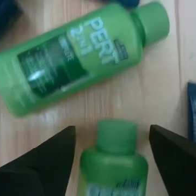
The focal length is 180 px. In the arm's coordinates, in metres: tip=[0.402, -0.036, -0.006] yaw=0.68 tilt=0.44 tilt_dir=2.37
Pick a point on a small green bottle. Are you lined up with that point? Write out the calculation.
Small green bottle: pixel (112, 158)
Going straight down, the gripper lands at: (114, 130)
Error right in the image: about -0.003 m
Error up in the image: about -0.012 m
Image right, in the arm's axes = (cos(yaw), sin(yaw)) = (cos(0.68), sin(0.68)) = (0.778, 0.629)
Image up, in the arm's axes = (-sin(yaw), cos(yaw)) = (-0.629, 0.778)
Move = error right * image right + error up * image up = -0.003 * (0.778, 0.629) + (-0.012) * (-0.629, 0.778) = (0.005, -0.011) m
Goal = tip + move = (0.402, -0.036) + (0.005, -0.011) = (0.407, -0.047) m
Distance to move = sqrt(0.005^2 + (-0.011)^2) = 0.012 m
Lined up (within 0.02 m)? 0.012 < 0.02, so yes
